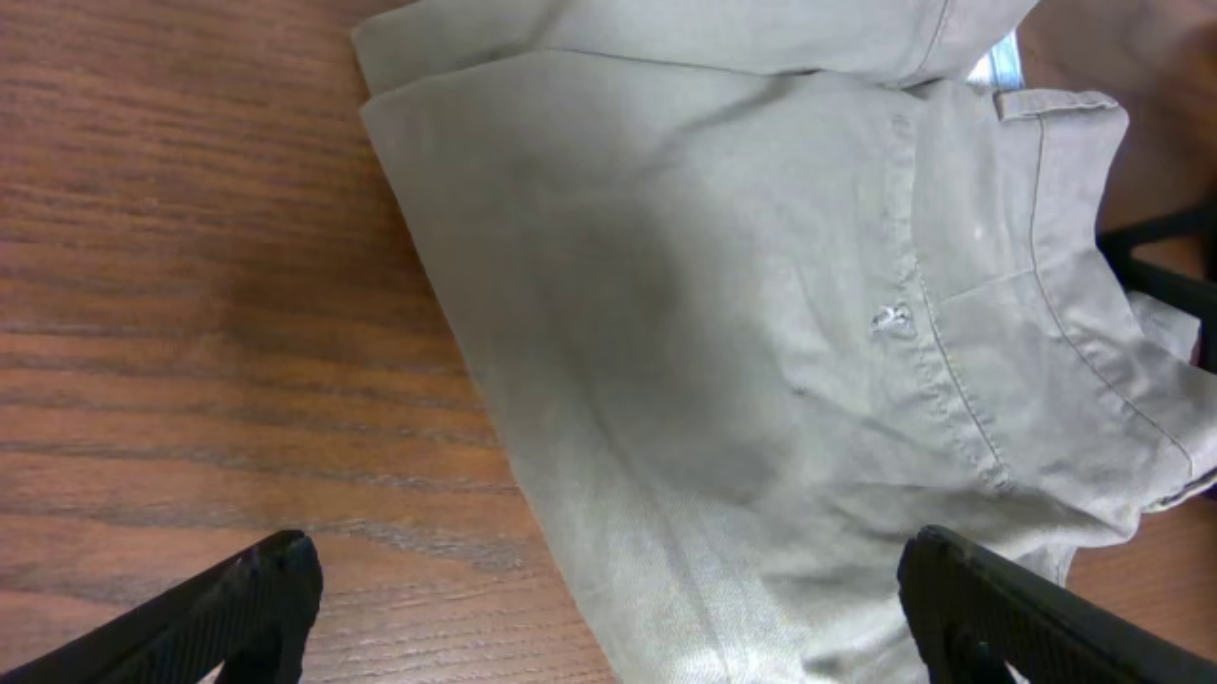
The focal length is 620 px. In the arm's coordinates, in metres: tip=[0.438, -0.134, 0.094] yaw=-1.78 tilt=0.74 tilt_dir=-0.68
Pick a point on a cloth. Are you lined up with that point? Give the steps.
Cloth: pixel (809, 350)
Going straight down, the gripper lands at: (479, 509)
Error right in the picture ≈ 0.132 m
Error up in the picture ≈ 0.060 m
Picture right, in the arm's axes = (cos(yaw), sin(yaw)) = (cos(-1.78), sin(-1.78)) = (-0.208, -0.978)
Picture up, in the arm's axes = (-sin(yaw), cos(yaw)) = (0.978, -0.208)
Move = error right · picture right + error up · picture up = 0.132 · (-0.208, -0.978) + 0.060 · (0.978, -0.208) = (0.031, -0.142) m
New position = tip + move = (0.438, -0.134) + (0.031, -0.142) = (0.469, -0.276) m
Distance to move = √(0.031² + (-0.142)²) = 0.145 m
Lined up (within 0.02 m)? 0.145 ≥ 0.02, so no
